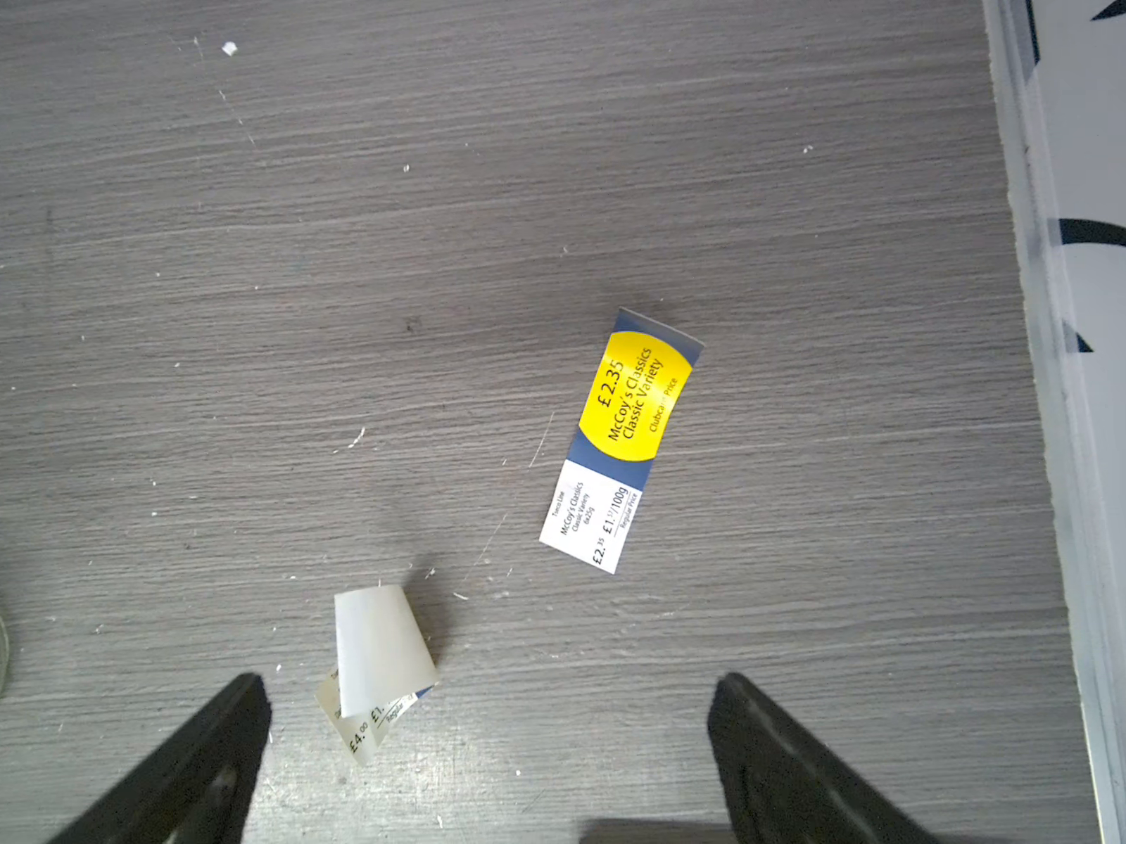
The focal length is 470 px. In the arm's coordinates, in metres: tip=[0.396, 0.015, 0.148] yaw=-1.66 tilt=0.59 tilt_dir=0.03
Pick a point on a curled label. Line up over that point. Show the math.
Curled label: pixel (381, 665)
Going straight down, the gripper lands at: (520, 575)
Error right in the image ≈ -0.051 m
Error up in the image ≈ -0.025 m
Image right, in the arm's axes = (cos(yaw), sin(yaw)) = (cos(-1.66), sin(-1.66)) = (-0.089, -0.996)
Image up, in the arm's axes = (-sin(yaw), cos(yaw)) = (0.996, -0.089)
Move = error right × image right + error up × image up = -0.051 × (-0.089, -0.996) + (-0.025) × (0.996, -0.089) = (-0.020, 0.053) m
Target = tip + move = (0.396, 0.015) + (-0.020, 0.053) = (0.376, 0.068) m
Length of the move = √((-0.020)² + 0.053²) = 0.057 m
Lined up to begin with (within 0.02 m)? 0.057 ≥ 0.02, so no
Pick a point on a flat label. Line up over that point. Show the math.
Flat label: pixel (621, 439)
Going straight down, the gripper lands at: (520, 575)
Error right in the image ≈ 0.048 m
Error up in the image ≈ 0.060 m
Image right, in the arm's axes = (cos(yaw), sin(yaw)) = (cos(-1.66), sin(-1.66)) = (-0.089, -0.996)
Image up, in the arm's axes = (-sin(yaw), cos(yaw)) = (0.996, -0.089)
Move = error right × image right + error up × image up = 0.048 × (-0.089, -0.996) + 0.060 × (0.996, -0.089) = (0.055, -0.053) m
Target = tip + move = (0.396, 0.015) + (0.055, -0.053) = (0.451, -0.038) m
Length of the move = √(0.055² + (-0.053)²) = 0.076 m
Lined up to begin with (within 0.02 m)? 0.076 ≥ 0.02, so no
